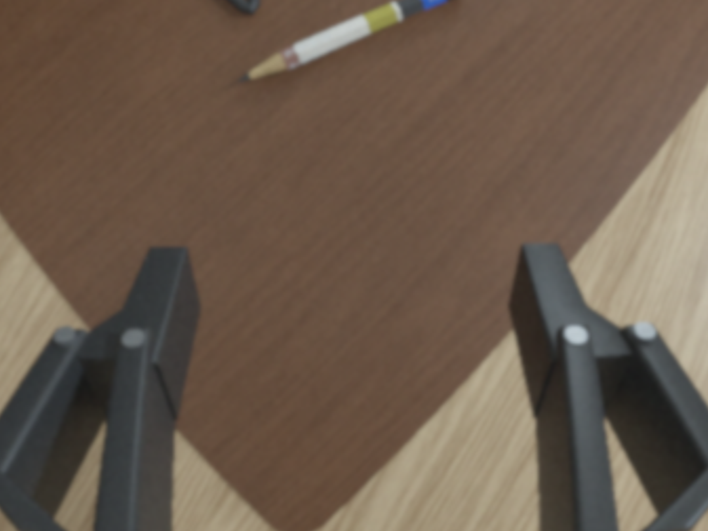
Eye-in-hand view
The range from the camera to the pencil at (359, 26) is 27.3 cm.
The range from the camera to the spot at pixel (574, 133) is 27.3 cm.
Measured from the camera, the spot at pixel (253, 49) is 28.0 cm away.
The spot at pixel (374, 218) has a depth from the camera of 26.4 cm.
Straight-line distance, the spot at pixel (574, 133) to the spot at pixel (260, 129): 13.3 cm.
